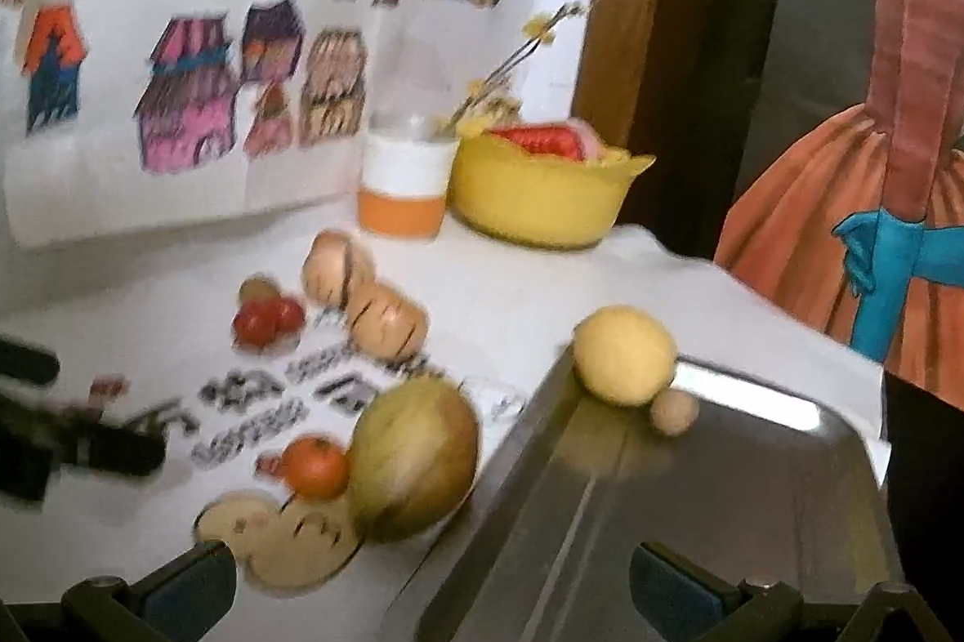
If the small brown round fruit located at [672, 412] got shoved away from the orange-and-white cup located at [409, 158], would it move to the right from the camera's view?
yes
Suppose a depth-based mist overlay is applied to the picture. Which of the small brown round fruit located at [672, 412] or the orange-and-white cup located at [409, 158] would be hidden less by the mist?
the small brown round fruit
